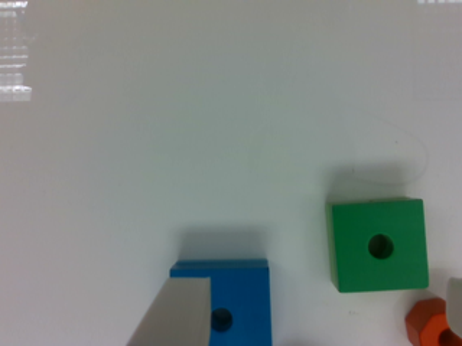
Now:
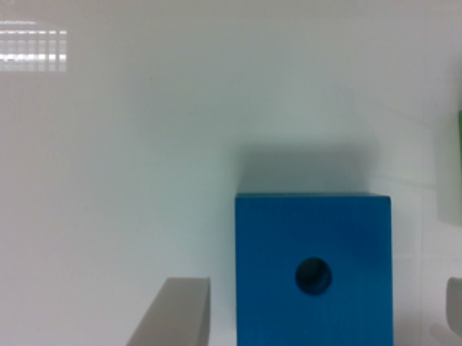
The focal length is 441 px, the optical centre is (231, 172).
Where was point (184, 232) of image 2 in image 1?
[142, 288]
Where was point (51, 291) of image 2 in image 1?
[54, 328]
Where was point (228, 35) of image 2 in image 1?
[169, 155]
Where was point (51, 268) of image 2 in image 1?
[54, 313]
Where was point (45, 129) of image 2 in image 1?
[49, 220]
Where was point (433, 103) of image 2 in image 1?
[307, 198]
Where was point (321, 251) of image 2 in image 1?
[225, 303]
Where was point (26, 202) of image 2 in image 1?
[37, 269]
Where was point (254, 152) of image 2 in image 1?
[188, 232]
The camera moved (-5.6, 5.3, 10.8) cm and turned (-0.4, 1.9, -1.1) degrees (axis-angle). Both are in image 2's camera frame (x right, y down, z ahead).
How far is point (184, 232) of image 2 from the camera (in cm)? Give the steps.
Same point in image 1: (142, 288)
Lens distortion: small
With the camera's turn undone = (142, 288) rotated by (0.4, -1.9, 1.1) degrees = (125, 284)
Disparity in x = 125 − 184 = -59 px
Pixels from centre = 125 − 231 = -106 px
Depth = (focal length × move right − pixels from centre × move ahead) ÷ disparity = (441 × (-5.6) − (-106) × 10.8) ÷ (-59) = (-2469.6 − (-1144.8)) ÷ (-59) = -1324.8 ÷ (-59) = 22.5 cm
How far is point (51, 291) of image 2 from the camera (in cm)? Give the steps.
Same point in image 1: (54, 328)
Lens distortion: small
With the camera's turn undone = (54, 328) rotated by (0.4, -1.9, 1.1) degrees = (34, 323)
Disparity in y = 323 − 291 = 32 px
Pixels from centre = 323 − 172 = 151 px
Depth = (focal length × move down − pixels from centre × move ahead) ÷ disparity = (441 × 5.3 − 151 × 10.8) ÷ 32 = (2337.3 − 1630.8) ÷ 32 = 706.5 ÷ 32 = 22.1 cm
